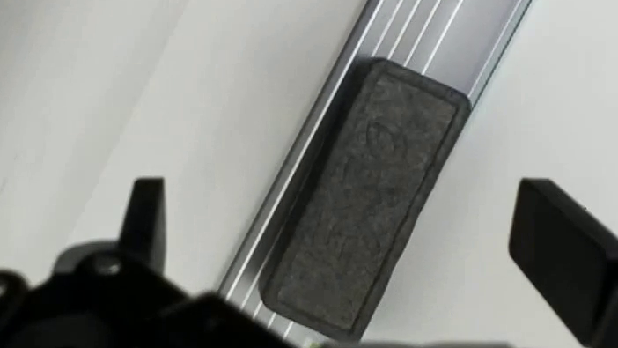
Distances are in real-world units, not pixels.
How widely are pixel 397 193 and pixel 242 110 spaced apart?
147 mm

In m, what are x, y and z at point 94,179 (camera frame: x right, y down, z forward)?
(-0.179, 0.005, 0.524)

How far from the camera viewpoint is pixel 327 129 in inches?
12.67

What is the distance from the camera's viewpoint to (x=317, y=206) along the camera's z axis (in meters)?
0.317

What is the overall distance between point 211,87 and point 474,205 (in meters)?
0.202

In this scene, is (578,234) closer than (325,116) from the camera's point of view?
Yes

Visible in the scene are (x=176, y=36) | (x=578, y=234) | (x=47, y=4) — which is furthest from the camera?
(x=47, y=4)

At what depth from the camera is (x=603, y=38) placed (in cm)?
33.5

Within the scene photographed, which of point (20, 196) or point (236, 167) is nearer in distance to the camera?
point (236, 167)

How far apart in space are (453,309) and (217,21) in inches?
10.35

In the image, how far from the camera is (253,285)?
1.097ft

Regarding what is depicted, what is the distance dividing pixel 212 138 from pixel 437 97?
0.179 m

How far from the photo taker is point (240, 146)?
42.2cm

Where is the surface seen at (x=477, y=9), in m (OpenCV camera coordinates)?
(0.089, -0.089, 0.359)

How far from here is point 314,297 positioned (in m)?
0.327

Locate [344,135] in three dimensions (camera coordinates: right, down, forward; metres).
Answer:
(0.016, -0.019, 0.314)

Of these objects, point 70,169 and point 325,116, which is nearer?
point 325,116

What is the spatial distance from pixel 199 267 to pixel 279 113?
112 mm

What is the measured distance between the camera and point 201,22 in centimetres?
48.8

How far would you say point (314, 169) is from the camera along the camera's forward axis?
0.322 metres

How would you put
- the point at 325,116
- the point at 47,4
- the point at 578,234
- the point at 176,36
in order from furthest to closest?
the point at 47,4
the point at 176,36
the point at 325,116
the point at 578,234

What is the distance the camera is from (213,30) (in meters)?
0.474

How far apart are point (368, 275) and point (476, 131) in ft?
0.324
